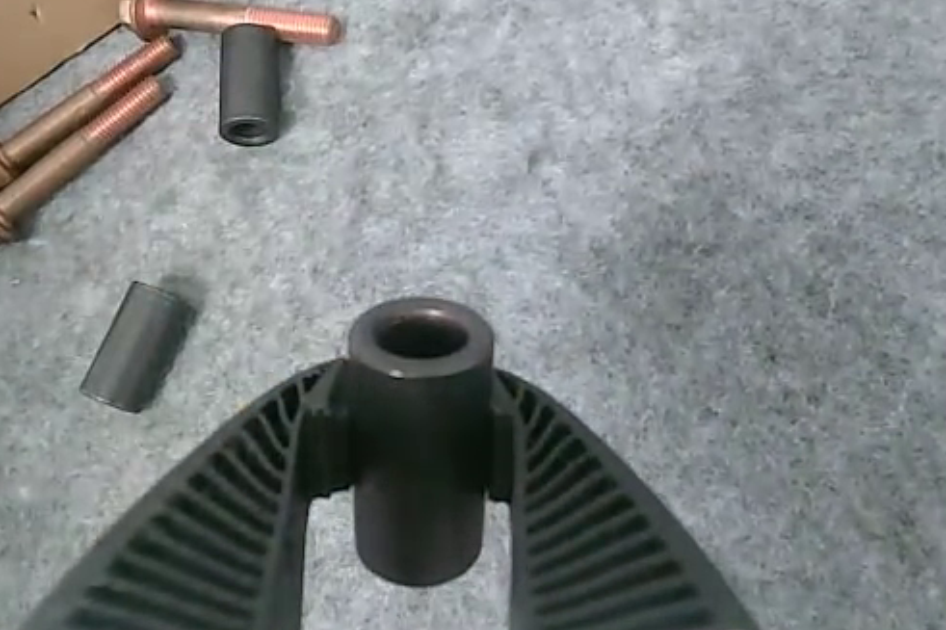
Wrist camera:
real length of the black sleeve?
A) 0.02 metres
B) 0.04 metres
B
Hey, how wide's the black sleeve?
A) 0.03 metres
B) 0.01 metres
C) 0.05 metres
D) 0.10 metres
A
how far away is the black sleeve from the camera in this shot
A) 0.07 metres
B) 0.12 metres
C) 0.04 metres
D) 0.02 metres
B
